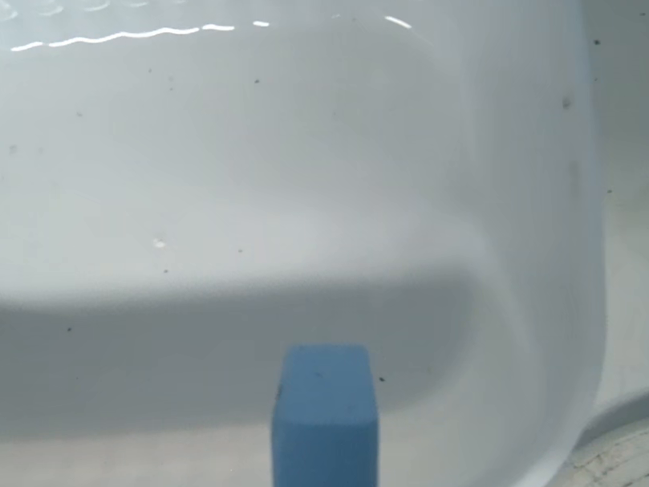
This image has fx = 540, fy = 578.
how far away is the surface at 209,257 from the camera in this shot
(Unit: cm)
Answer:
20
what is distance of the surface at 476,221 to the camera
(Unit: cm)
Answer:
20
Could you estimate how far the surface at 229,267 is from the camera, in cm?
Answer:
20
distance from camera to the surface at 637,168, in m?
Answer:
0.20
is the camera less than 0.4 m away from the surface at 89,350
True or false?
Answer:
True
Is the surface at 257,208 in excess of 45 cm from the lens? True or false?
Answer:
False
